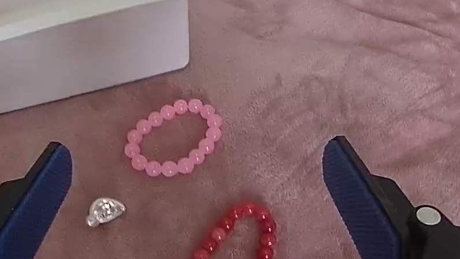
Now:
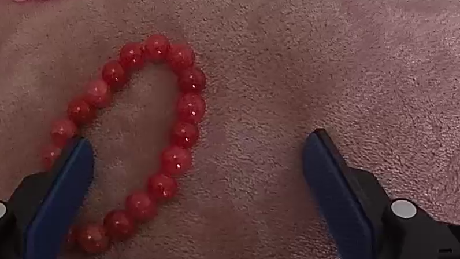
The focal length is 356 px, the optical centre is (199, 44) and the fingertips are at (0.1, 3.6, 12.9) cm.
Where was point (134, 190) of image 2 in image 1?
out of view
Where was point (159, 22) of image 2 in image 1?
[247, 193]
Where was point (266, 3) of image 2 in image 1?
[307, 177]
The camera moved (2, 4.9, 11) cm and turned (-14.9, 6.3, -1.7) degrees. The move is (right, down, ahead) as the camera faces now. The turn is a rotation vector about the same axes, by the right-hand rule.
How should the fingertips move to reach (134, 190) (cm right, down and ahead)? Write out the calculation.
In image 1: out of view, so can't triangulate
Depth ≈ 10.4 cm
Right of the camera ≈ -2.0 cm
Down from the camera ≈ 4.6 cm
Offset = (right, down, depth) − fingertips = (-2.0, 4.6, 10.4) − (0.1, 3.6, 12.9) = (-2.1, 1.0, -2.5) cm
Between the fingers? maybe
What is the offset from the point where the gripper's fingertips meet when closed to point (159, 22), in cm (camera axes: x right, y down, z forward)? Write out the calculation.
In image 1: (247, 193)
Lens distortion: too large to triangulate
Depth ≈ 13.8 cm
Right of the camera = (x − centre x) × depth / focal length = (159 − 199) × 13.8 / 356 = -1.6 cm
Down from the camera = (y − centre y) × depth / focal length = (22 − 44) × 13.8 / 356 = -0.9 cm
Offset = (right, down, depth) − fingertips = (-1.6, -0.9, 13.8) − (0.1, 3.6, 12.9) = (-1.7, -4.5, 0.9) cm
Between the fingers? no
